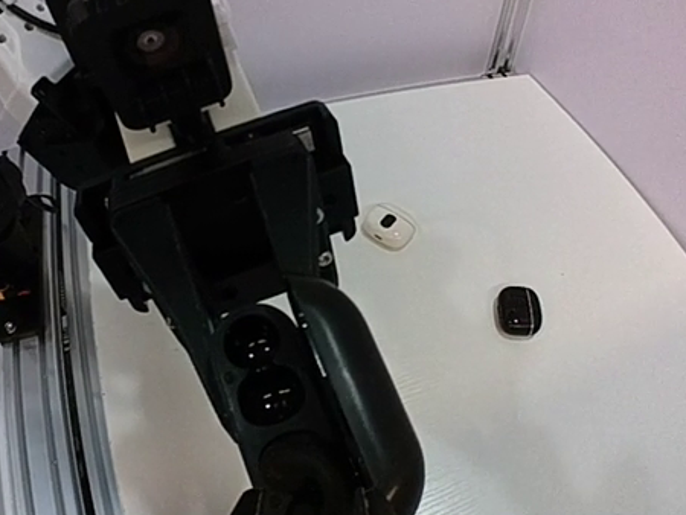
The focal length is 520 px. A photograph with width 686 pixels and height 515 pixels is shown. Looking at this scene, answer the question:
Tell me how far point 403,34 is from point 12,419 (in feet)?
2.352

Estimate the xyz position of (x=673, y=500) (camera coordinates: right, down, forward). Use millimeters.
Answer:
(321, 234, 396)

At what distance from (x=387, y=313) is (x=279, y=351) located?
1.275 ft

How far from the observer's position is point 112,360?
1.486 ft

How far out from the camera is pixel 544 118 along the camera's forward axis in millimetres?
722

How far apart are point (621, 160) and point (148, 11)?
2.335 feet

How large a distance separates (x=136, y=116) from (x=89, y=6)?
0.041 meters

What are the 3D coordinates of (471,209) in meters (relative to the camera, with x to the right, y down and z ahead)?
(0.152, -0.056, 0.599)

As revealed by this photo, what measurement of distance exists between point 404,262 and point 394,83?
39.2 centimetres

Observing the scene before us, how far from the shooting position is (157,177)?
16.9 centimetres

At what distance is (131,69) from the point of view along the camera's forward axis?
12.4cm

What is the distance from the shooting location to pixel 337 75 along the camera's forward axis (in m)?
0.755

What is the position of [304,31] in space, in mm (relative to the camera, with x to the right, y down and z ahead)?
(-50, -311, 669)

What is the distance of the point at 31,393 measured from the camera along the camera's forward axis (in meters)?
0.419

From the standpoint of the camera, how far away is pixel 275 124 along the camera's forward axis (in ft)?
0.604

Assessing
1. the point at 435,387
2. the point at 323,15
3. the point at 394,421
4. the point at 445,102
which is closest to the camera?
the point at 394,421

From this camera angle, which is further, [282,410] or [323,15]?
[323,15]

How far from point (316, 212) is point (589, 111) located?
685mm

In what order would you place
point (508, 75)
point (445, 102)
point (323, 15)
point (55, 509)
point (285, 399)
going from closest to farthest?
1. point (285, 399)
2. point (55, 509)
3. point (323, 15)
4. point (445, 102)
5. point (508, 75)

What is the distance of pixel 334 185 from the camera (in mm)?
205

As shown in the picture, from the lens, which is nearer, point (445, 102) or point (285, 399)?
point (285, 399)

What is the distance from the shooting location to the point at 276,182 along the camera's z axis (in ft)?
0.525

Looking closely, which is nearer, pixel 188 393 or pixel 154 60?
pixel 154 60
